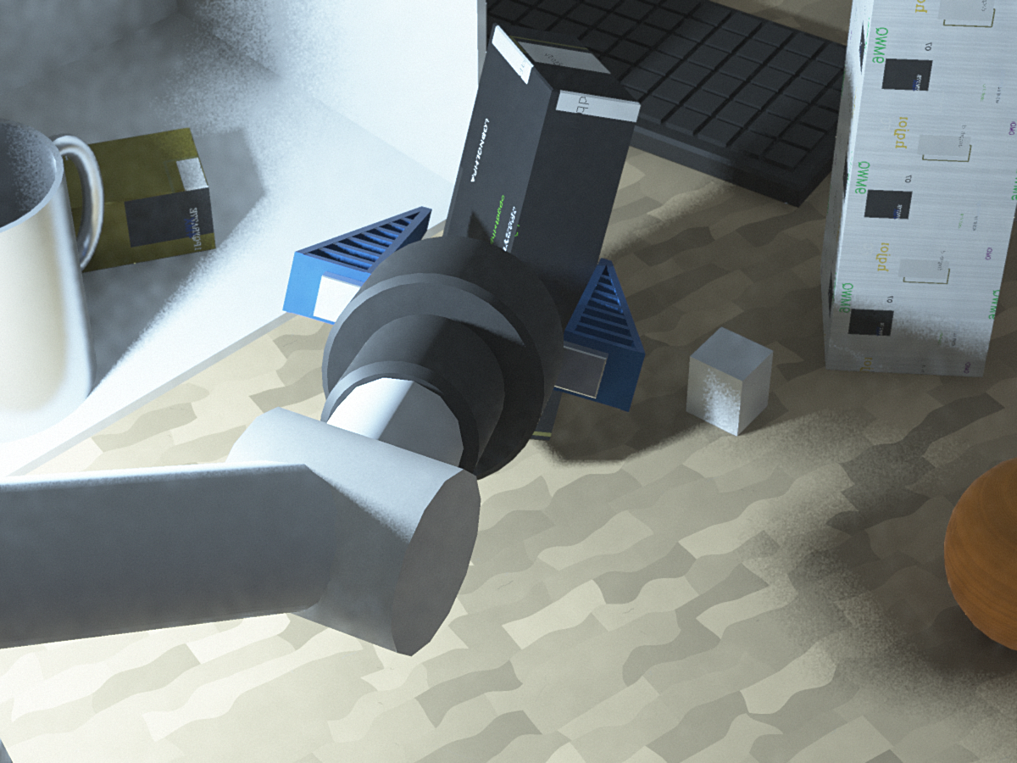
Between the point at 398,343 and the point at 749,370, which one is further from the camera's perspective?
the point at 749,370

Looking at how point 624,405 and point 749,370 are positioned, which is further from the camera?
point 749,370

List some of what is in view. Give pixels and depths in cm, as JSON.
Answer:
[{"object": "mug", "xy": [44, 279], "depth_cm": 90.6}]

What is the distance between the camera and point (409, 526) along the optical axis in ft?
1.970

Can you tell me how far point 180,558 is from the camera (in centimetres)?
56.9

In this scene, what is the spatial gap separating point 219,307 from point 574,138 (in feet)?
0.764

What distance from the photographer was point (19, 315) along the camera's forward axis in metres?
0.905

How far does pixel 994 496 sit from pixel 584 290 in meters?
0.185

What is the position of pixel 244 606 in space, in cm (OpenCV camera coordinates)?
(-7.3, 6.2, 59.3)

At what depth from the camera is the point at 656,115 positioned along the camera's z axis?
1110 millimetres

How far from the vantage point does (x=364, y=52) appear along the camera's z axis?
1.087 metres

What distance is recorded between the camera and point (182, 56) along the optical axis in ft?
3.842

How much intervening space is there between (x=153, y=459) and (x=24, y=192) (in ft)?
0.435

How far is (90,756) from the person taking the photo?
823mm

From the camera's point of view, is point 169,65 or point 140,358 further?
point 169,65

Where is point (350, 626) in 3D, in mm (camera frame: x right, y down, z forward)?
(-45, 70, 615)

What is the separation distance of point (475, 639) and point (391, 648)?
25.4 centimetres

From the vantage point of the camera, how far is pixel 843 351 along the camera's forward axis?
3.212 ft
